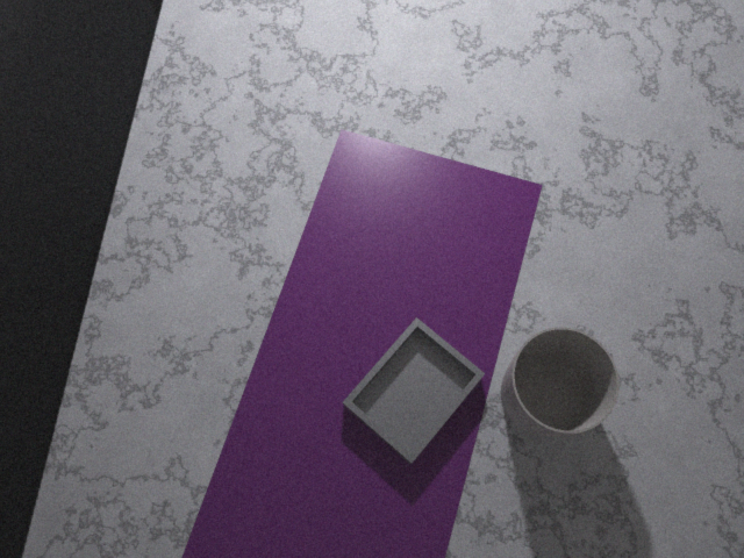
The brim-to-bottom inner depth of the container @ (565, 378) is 0.10 m.
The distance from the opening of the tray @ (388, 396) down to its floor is 0.02 m.
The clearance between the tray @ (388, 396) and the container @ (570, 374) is 0.02 m.
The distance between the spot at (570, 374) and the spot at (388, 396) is 0.21 m.
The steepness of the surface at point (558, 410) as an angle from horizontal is 0°.
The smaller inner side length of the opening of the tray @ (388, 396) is 0.09 m.
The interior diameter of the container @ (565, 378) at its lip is 0.10 m.
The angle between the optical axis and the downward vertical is 18°.
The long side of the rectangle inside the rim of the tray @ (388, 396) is 0.11 m.
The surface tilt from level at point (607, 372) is 88°.
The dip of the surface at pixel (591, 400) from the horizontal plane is 85°.
